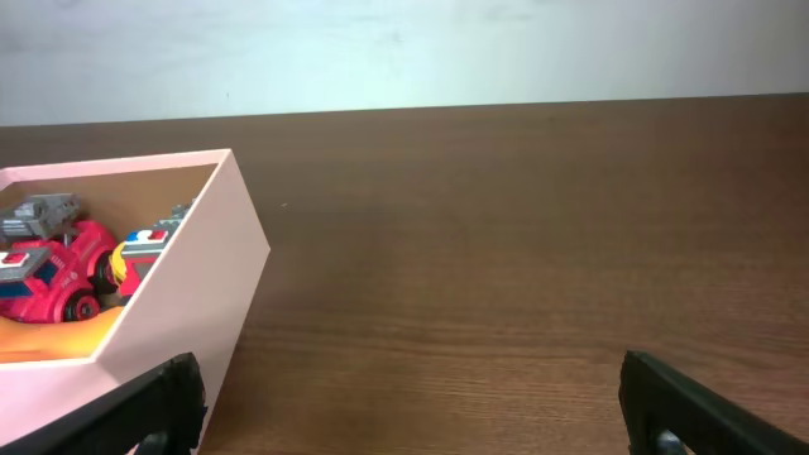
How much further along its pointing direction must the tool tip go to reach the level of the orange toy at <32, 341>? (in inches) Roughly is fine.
5 inches
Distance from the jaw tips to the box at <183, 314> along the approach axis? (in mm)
119 millimeters
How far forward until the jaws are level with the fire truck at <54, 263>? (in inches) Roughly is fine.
7 inches
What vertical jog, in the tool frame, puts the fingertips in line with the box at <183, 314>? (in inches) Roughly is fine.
Down 3 inches
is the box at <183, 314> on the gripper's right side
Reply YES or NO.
NO
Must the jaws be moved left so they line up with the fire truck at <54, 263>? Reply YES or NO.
YES
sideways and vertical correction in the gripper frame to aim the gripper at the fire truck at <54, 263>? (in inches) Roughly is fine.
Left 9 inches; down 3 inches
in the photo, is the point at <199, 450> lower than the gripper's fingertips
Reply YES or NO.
YES
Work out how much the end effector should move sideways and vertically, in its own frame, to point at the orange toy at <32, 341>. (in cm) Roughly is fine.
Left 22 centimeters; down 9 centimeters
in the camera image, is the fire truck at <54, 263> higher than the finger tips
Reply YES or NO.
YES
